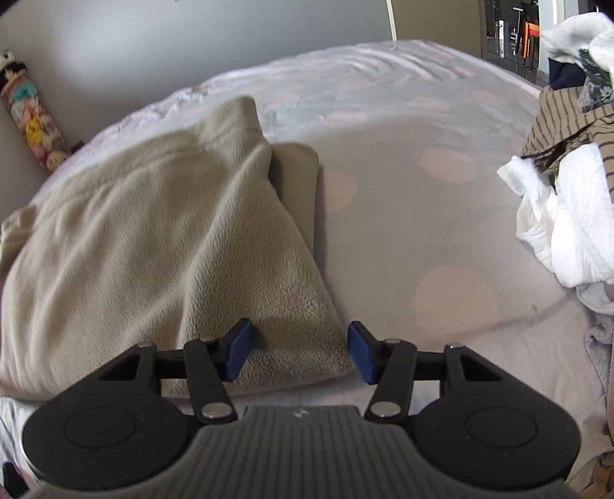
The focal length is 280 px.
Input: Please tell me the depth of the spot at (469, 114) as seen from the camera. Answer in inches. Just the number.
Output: 13.8
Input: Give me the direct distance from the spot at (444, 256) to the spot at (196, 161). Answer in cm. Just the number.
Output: 24.6
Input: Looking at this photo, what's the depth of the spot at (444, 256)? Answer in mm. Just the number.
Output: 215
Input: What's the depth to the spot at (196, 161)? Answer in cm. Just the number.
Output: 26.4
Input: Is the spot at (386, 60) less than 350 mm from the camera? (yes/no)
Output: No
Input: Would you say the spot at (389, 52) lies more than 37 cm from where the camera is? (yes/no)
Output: Yes
